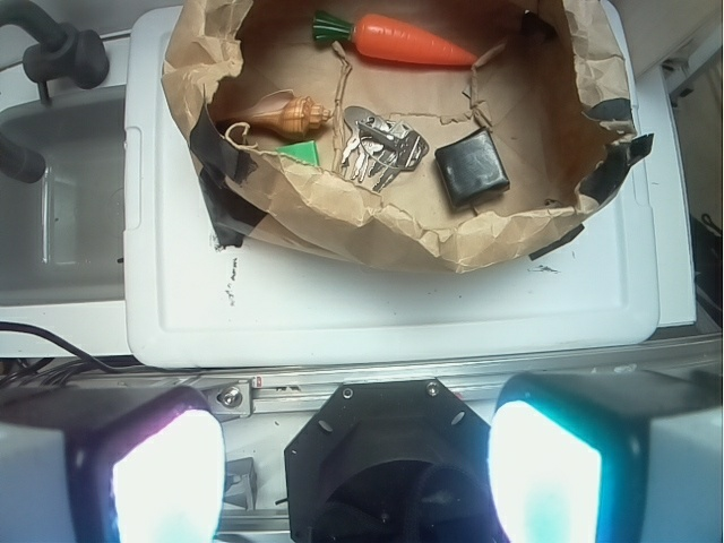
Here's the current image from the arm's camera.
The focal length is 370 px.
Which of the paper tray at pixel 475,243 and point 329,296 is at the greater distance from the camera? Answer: point 329,296
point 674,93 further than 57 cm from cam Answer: no
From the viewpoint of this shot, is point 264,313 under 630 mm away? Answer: yes
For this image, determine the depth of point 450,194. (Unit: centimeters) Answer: 26.1
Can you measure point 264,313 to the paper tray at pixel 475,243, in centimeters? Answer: 16.7
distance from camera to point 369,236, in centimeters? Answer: 18.3
